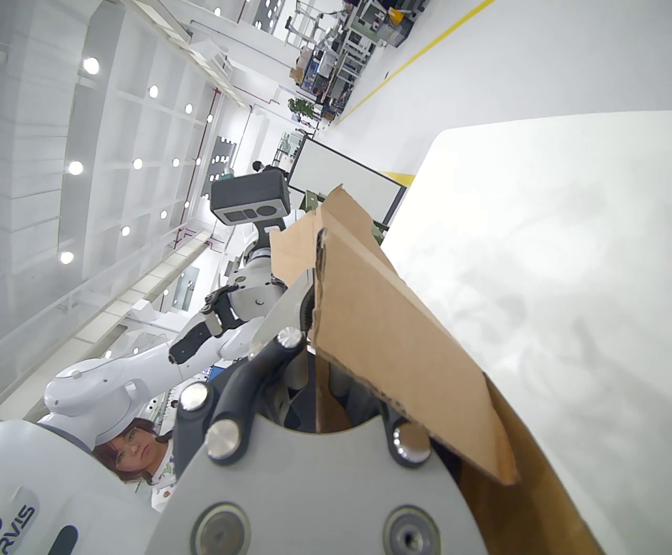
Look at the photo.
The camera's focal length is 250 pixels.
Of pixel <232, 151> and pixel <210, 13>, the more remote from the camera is pixel <232, 151>.
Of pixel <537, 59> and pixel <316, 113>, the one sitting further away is pixel <316, 113>.
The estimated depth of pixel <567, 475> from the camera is 0.18 meters.
